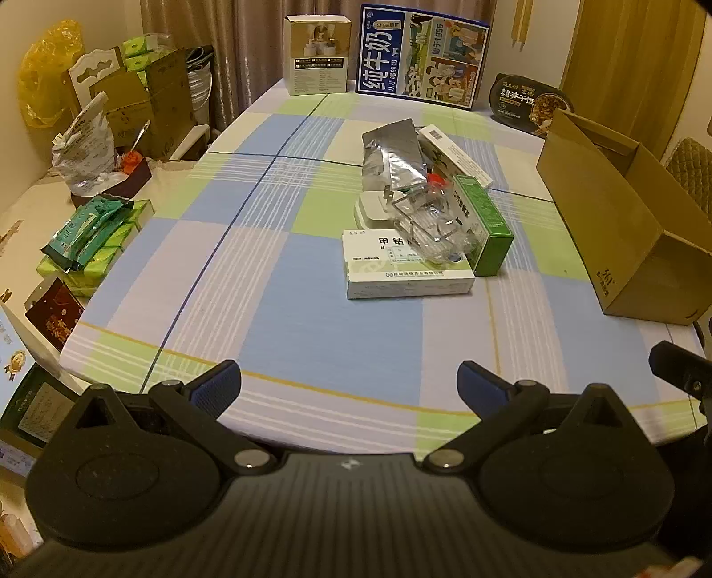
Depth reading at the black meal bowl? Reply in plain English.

I'd estimate 58.8 cm.

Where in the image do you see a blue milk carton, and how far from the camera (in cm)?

x=421, y=58, 59.5 cm

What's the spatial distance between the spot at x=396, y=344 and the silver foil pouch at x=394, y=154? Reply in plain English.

Straight line: 25.2 cm.

